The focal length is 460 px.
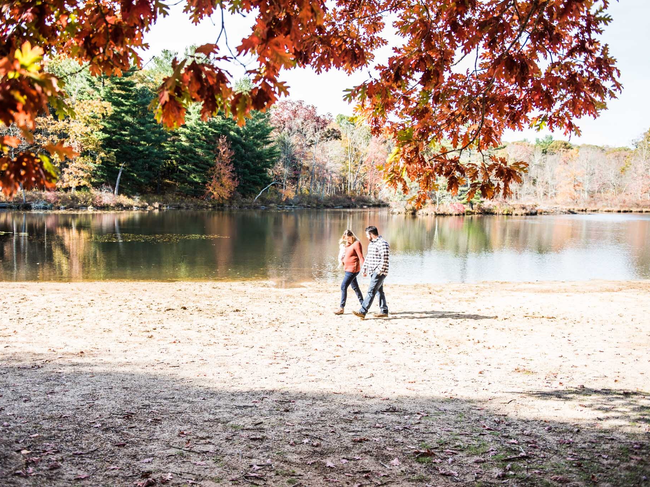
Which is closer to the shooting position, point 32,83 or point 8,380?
point 32,83

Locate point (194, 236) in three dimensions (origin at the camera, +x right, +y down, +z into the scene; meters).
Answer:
(-7.85, -0.41, 27.71)

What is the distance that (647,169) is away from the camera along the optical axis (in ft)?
267

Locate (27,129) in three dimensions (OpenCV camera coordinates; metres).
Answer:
(-1.44, -0.55, 2.20)

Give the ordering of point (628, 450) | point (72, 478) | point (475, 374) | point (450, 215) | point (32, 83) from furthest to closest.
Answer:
point (450, 215), point (475, 374), point (628, 450), point (72, 478), point (32, 83)

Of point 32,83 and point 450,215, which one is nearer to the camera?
point 32,83

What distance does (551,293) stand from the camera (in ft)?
46.6

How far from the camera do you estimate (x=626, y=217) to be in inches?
2393

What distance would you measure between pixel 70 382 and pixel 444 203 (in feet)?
188

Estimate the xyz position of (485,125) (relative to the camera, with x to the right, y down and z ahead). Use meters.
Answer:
(1.83, -1.35, 5.36)

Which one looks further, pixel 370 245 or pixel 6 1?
pixel 370 245

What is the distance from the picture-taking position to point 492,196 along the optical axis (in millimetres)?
4893

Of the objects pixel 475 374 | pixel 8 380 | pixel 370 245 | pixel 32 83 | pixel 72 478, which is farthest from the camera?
pixel 370 245

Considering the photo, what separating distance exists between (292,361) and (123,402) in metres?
2.49

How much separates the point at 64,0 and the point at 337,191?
76.0 meters

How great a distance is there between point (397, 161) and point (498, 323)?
602 cm

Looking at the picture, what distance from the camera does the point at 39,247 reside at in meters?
21.1

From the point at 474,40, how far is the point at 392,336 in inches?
200

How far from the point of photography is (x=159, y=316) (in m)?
9.27

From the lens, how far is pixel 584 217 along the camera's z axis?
198 feet

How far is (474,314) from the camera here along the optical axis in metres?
10.7

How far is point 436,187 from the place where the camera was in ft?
18.1

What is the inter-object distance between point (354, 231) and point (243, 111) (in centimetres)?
3095
